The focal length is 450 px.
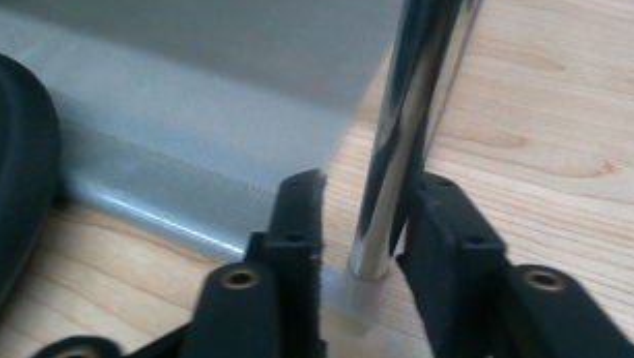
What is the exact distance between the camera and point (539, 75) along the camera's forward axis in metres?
0.208

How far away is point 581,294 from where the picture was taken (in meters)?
0.065

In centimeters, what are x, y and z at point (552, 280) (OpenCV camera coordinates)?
(3.7, 1.6, 6.9)

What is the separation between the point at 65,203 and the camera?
0.506 feet

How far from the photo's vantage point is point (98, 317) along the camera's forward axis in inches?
5.10

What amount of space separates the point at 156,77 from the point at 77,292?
0.097m

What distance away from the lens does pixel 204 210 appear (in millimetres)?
148

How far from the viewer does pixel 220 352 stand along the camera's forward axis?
55 mm

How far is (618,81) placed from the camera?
209mm

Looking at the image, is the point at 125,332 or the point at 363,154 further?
the point at 363,154

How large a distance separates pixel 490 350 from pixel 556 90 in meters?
0.165

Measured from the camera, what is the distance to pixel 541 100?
0.650 ft

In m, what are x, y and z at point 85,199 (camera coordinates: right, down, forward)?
(-0.077, 0.007, 0.151)

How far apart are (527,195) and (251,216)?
100mm

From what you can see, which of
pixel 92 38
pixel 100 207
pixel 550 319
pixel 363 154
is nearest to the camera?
pixel 550 319

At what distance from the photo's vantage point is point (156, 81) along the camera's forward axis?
19.1cm

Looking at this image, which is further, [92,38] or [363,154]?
[92,38]

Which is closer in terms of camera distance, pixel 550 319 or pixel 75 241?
pixel 550 319

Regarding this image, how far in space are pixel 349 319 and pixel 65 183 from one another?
10.5 centimetres

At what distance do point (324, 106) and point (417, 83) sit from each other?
114 mm

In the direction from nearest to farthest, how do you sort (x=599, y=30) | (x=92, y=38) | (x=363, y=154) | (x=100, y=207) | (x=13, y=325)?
(x=13, y=325)
(x=100, y=207)
(x=363, y=154)
(x=92, y=38)
(x=599, y=30)

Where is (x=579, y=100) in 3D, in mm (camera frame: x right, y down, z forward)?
(117, -35, 199)

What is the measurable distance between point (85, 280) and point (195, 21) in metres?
0.136
